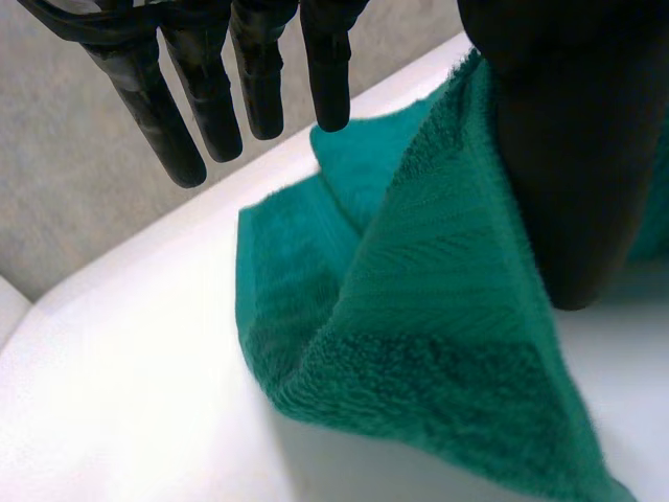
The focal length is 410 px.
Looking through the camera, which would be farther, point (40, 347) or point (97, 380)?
point (40, 347)

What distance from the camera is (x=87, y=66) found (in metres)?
0.55

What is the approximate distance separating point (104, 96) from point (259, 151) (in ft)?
0.74

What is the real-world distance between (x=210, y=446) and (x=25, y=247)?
1.789 ft

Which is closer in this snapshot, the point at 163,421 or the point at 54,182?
the point at 163,421

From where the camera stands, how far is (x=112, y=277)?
51.4cm

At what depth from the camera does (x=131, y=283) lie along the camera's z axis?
0.47 meters

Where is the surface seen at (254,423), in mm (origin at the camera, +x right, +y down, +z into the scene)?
(-44, 92, 222)

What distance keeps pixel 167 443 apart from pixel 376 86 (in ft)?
1.98

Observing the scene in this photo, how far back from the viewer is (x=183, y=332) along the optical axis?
32.5 centimetres

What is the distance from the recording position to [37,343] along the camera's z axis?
45.3cm

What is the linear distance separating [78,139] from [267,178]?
27.4cm

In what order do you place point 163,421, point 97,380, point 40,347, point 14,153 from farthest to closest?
point 14,153, point 40,347, point 97,380, point 163,421

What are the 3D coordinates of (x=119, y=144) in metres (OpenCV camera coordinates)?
(-0.312, -0.159, 0.590)

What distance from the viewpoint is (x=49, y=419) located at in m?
0.31

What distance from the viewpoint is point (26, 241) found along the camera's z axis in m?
0.59

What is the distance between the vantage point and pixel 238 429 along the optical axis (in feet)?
0.73

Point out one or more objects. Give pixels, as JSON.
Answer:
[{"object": "towel", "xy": [439, 344]}]
